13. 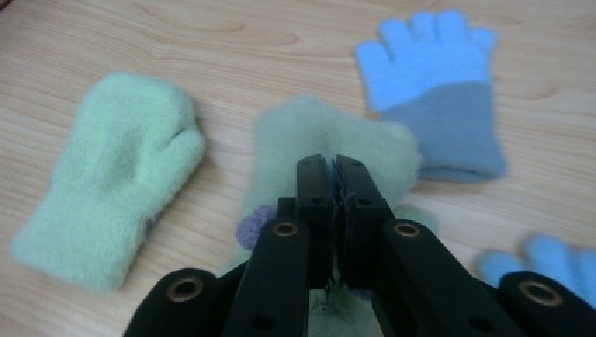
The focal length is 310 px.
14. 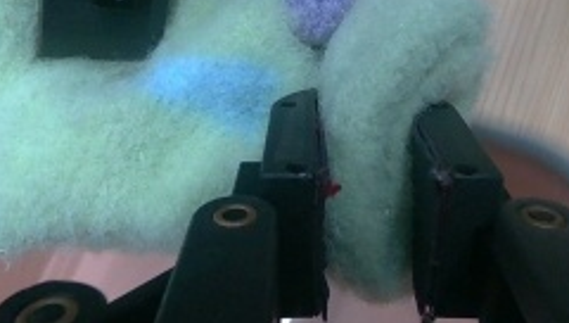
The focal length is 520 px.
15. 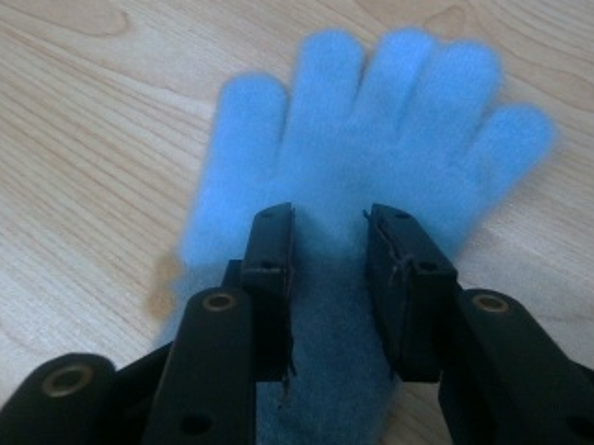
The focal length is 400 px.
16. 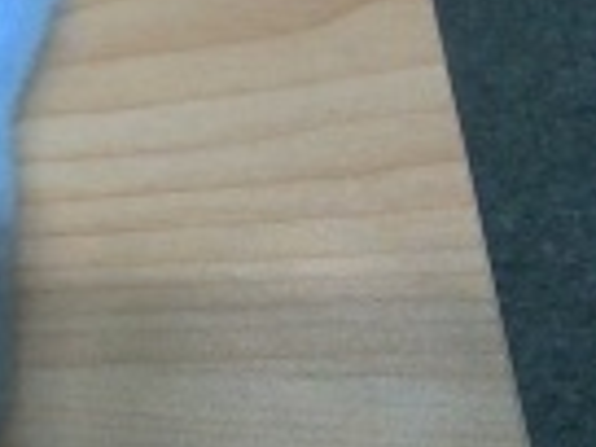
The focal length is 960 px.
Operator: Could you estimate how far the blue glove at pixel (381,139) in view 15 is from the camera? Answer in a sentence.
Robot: The blue glove at pixel (381,139) in view 15 has a depth from the camera of 10.1 centimeters.
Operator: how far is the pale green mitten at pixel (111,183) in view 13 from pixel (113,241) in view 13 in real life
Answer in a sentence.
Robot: Taking depth into account, pixel (113,241) in view 13 and the pale green mitten at pixel (111,183) in view 13 are 3.0 centimeters apart.
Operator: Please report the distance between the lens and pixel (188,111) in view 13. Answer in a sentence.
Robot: Relative to the camera, pixel (188,111) in view 13 sits at a depth of 16.7 centimeters.
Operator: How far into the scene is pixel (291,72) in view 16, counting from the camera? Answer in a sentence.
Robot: Seen from the camera, pixel (291,72) in view 16 lies at a depth of 15.8 centimeters.
